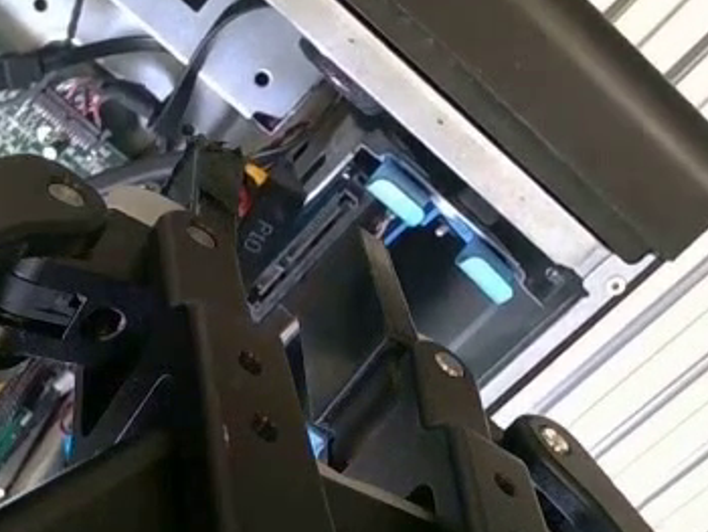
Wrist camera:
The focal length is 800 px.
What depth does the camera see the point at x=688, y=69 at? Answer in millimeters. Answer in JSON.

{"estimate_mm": 355}

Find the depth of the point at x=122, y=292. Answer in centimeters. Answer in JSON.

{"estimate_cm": 10.5}

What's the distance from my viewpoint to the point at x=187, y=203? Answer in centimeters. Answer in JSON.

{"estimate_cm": 12.3}

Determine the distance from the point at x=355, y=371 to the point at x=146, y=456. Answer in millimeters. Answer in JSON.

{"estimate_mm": 55}

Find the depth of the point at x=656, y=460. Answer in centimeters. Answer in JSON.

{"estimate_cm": 42.2}

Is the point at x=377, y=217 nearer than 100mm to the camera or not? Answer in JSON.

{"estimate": false}

